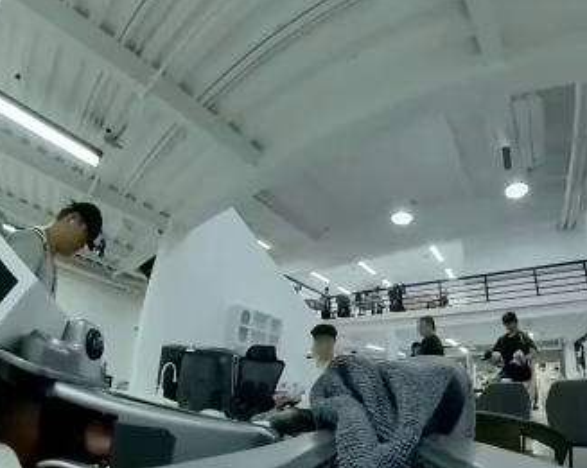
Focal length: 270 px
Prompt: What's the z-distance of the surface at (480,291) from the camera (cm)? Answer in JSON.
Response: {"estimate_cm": 517.7}

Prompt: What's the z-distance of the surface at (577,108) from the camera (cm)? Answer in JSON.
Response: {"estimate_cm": 270.1}

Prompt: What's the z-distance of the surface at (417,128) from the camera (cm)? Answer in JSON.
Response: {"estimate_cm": 450.2}

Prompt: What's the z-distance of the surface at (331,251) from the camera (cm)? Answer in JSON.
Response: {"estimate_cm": 713.2}

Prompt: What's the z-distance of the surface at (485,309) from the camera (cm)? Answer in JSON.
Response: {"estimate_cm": 481.4}

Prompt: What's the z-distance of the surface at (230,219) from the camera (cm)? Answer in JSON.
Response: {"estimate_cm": 440.2}

